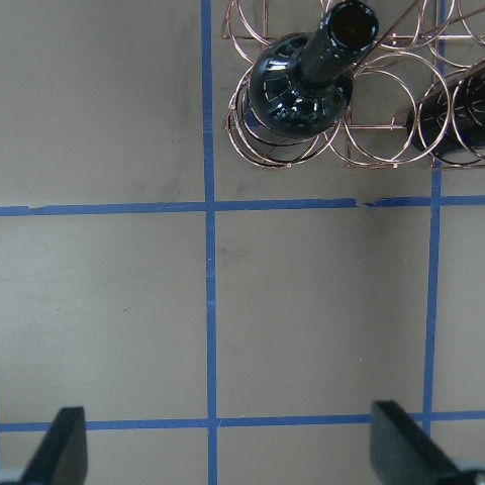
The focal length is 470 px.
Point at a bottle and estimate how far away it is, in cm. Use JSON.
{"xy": [299, 95], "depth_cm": 29.9}
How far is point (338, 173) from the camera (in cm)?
48.4
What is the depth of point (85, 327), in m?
0.502
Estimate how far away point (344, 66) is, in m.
0.247
